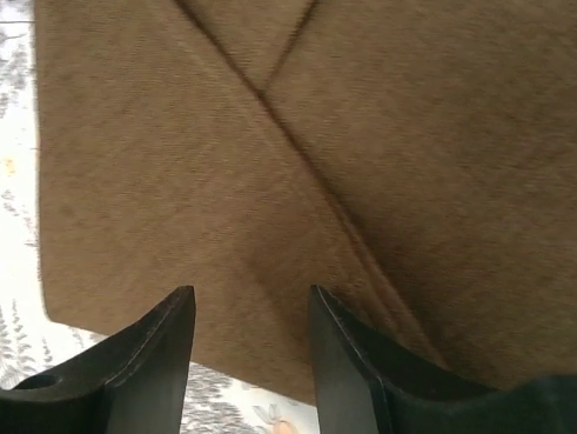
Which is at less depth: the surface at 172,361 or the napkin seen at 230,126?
the surface at 172,361
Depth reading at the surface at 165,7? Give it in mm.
about 178 millimeters
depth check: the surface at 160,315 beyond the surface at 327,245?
nope
